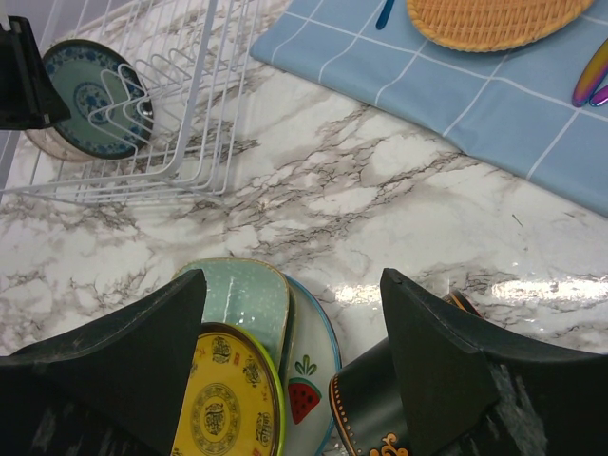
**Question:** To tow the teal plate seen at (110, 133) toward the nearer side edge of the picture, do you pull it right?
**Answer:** no

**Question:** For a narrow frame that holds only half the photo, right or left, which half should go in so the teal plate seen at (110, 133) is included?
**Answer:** left

